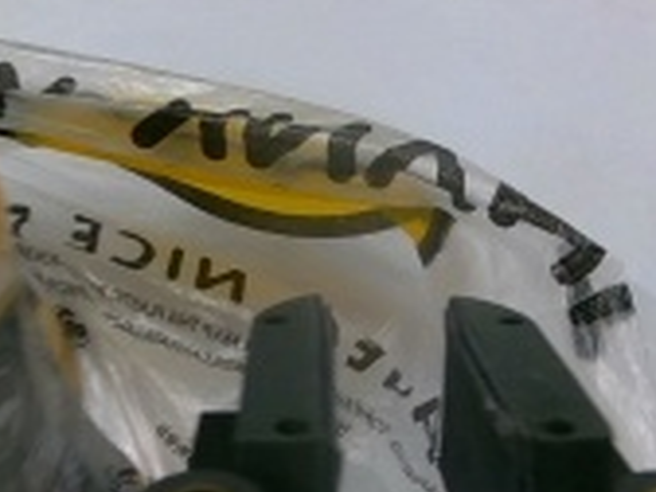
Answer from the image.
- Depth-wise, how much farther is the bag near x=365, y=240 than the point at x=529, y=482?
a) 9.8 centimeters
b) 13.9 centimeters
c) 4.9 centimeters
d) 6.9 centimeters
- b
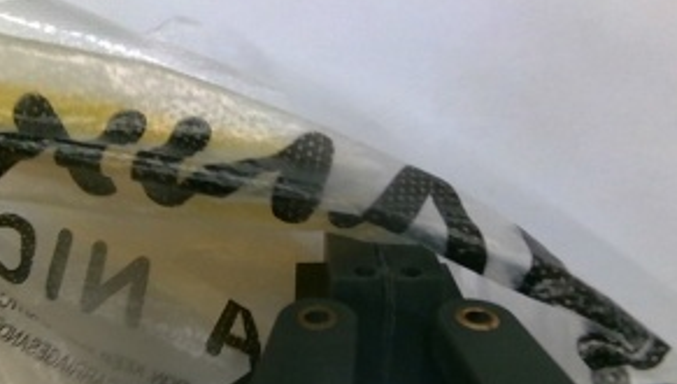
- Depth-wise, how much farther is the point at x=526, y=43 than the point at x=280, y=273?
- 2.9 centimeters
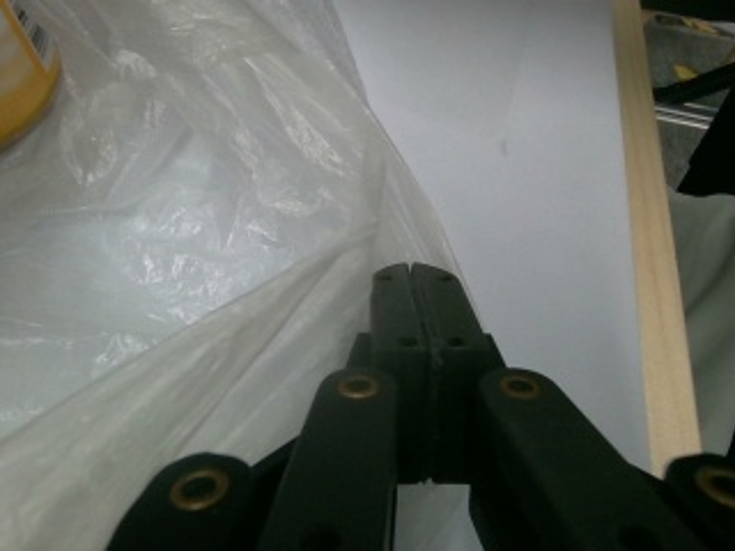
- Depth-wise, how much farther is the point at x=40, y=237 than the bag near x=221, y=334?
a) 15.5 centimeters
b) 2.4 centimeters
c) 4.5 centimeters
d) 8.4 centimeters
- b
